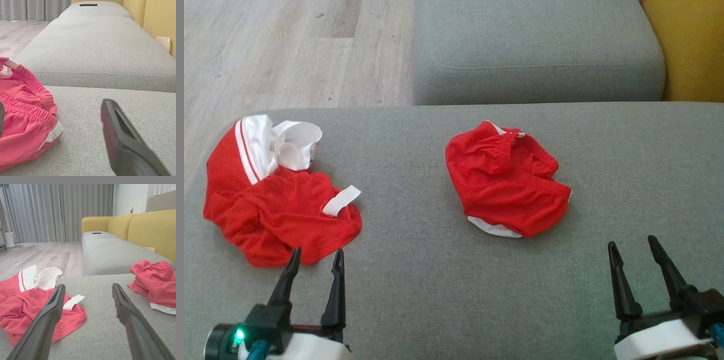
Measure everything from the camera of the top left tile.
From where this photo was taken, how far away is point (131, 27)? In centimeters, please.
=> 120.9 cm
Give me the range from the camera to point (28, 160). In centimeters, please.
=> 26.7 cm
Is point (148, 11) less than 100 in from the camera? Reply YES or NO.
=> YES
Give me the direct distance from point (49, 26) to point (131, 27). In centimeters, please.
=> 41.9 cm
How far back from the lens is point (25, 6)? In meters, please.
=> 3.756 m
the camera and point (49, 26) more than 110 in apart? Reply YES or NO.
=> NO
